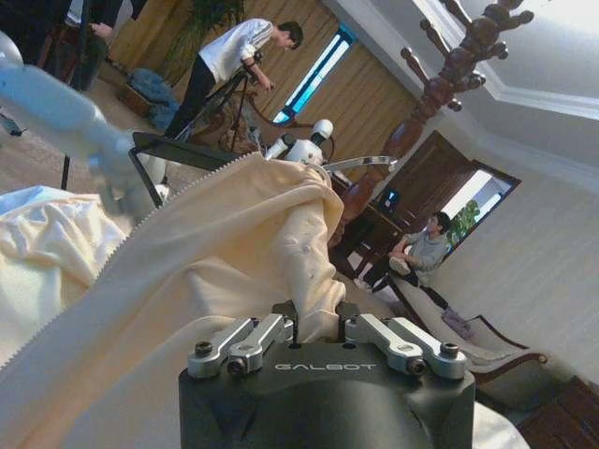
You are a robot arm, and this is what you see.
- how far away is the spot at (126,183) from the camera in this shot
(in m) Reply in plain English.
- 0.52 metres from the camera.
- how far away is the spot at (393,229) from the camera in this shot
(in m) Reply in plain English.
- The camera is 4.06 metres from the spot at (393,229).
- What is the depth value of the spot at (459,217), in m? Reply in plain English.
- Depth: 4.94 metres.
